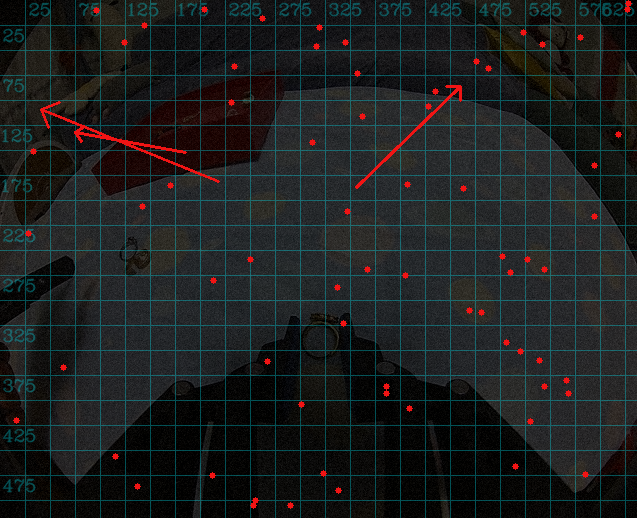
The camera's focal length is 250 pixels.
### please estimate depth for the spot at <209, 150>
Maybe 212 mm.

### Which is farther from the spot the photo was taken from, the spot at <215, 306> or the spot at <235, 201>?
My answer is the spot at <235, 201>.

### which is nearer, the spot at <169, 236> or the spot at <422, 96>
The spot at <169, 236> is nearer.

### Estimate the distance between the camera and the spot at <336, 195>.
The camera is 187 mm from the spot at <336, 195>.

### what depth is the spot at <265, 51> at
The spot at <265, 51> sits about 798 mm away.

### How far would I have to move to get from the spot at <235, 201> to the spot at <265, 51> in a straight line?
Roughly 1095 mm.

